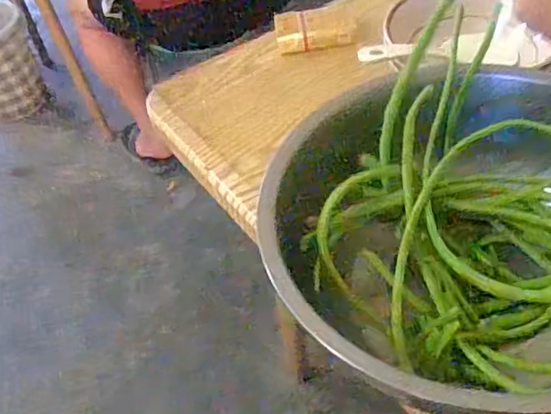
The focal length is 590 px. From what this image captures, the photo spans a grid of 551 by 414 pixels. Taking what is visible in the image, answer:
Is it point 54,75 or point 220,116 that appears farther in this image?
point 54,75

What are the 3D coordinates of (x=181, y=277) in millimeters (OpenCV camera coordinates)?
(-219, 167, 1413)

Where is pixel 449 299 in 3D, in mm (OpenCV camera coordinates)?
(121, 65, 398)

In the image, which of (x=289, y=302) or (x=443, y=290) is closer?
(x=289, y=302)

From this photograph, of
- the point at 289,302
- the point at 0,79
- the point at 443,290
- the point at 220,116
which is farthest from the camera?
the point at 0,79

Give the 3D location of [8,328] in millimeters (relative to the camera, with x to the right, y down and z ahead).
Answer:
(-643, 296, 1482)

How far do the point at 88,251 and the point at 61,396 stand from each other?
1.367 feet

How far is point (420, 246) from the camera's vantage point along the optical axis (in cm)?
40.7

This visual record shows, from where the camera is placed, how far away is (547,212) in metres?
0.42

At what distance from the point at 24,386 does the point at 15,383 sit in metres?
0.03

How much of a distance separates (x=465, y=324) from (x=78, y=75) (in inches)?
59.19

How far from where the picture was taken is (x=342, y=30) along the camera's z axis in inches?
26.75

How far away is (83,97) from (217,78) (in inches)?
44.88

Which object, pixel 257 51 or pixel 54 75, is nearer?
pixel 257 51

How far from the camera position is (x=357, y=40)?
2.216 ft

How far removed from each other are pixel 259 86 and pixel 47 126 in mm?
1363

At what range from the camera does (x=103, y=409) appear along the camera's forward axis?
1.28 meters

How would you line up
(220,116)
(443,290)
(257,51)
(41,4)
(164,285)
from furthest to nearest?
(41,4) > (164,285) > (257,51) > (220,116) > (443,290)

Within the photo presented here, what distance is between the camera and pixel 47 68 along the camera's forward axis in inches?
73.70

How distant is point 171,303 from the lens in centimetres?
138.2

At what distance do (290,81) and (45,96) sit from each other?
4.642 ft

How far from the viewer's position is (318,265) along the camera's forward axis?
392mm

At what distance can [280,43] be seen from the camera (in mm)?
678
